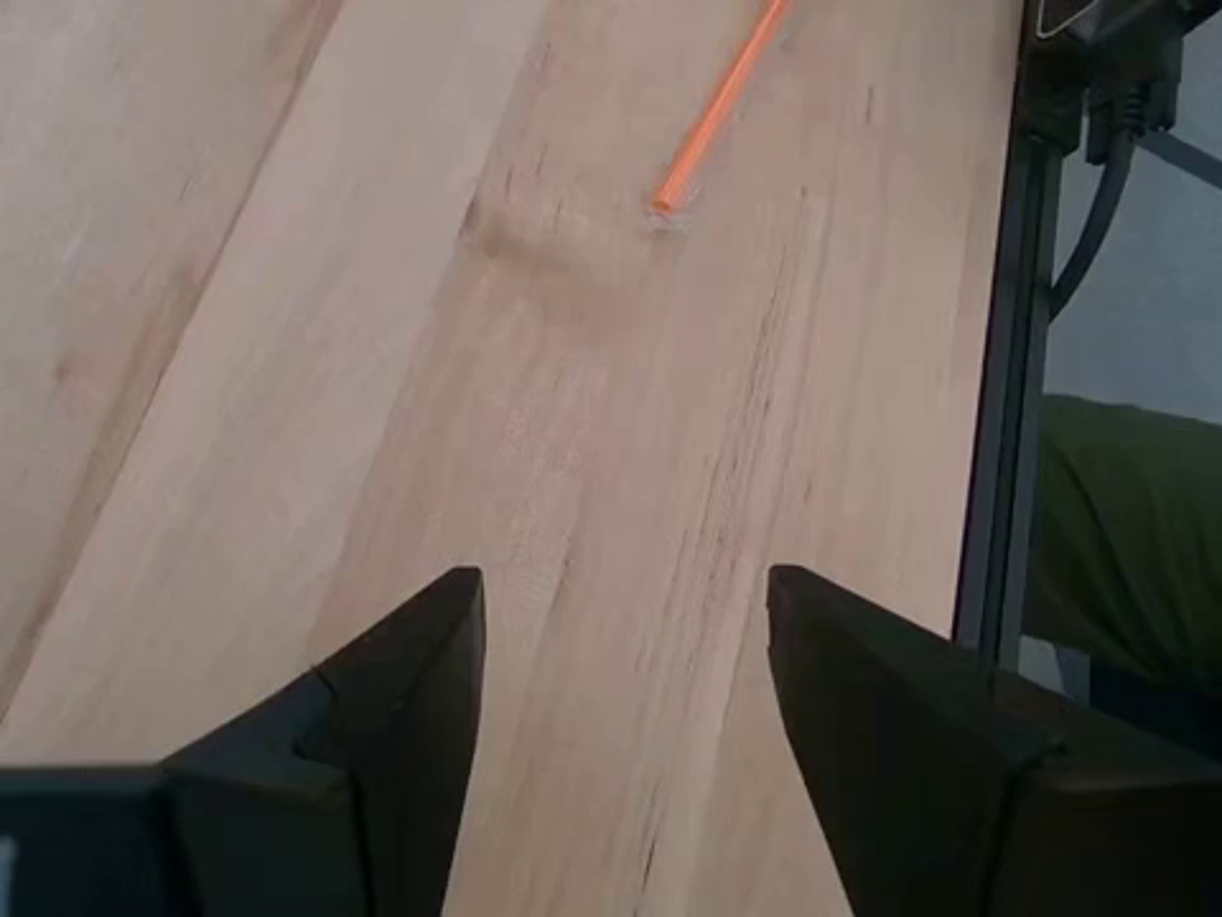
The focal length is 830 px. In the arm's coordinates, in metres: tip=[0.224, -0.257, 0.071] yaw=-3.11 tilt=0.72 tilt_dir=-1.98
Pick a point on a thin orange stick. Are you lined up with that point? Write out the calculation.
Thin orange stick: pixel (711, 123)
Where the gripper would land if lowered vertically: (485, 651)
Offset right in the image ≈ 0.059 m
Offset up in the image ≈ 0.144 m
Image right, in the arm's axes = (cos(yaw), sin(yaw)) = (cos(-3.11), sin(-3.11)) = (-1.000, -0.032)
Image up, in the arm's axes = (-sin(yaw), cos(yaw)) = (0.032, -1.000)
Move = offset right × image right + offset up × image up = 0.059 × (-1.000, -0.032) + 0.144 × (0.032, -1.000) = (-0.054, -0.146) m
Goal = tip + move = (0.224, -0.257) + (-0.054, -0.146) = (0.170, -0.403) m
Length of the move = √((-0.054)² + (-0.146)²) = 0.156 m
Lined up (within 0.02 m)? 0.156 ≥ 0.02, so no
